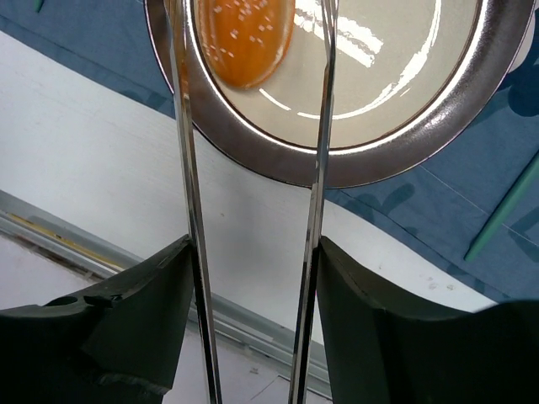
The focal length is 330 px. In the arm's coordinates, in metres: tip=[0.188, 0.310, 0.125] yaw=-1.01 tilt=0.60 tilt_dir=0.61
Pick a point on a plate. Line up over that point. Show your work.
Plate: at (422, 63)
Where the gripper would land: (267, 187)
Gap right in the picture ≈ 0.102 m
Gap up in the picture ≈ 0.088 m
Picture right, in the arm's axes = (cos(yaw), sin(yaw)) = (cos(-1.01), sin(-1.01)) = (0.532, -0.847)
Picture up, in the arm's axes = (-sin(yaw), cos(yaw)) = (0.847, 0.532)
Move = gap right × picture right + gap up × picture up = 0.102 × (0.532, -0.847) + 0.088 × (0.847, 0.532) = (0.129, -0.040) m
New position = tip + move = (0.188, 0.310) + (0.129, -0.040) = (0.317, 0.270) m
Distance to move = √(0.129² + (-0.040)²) = 0.135 m
Already lined up (within 0.02 m)? 0.135 ≥ 0.02, so no
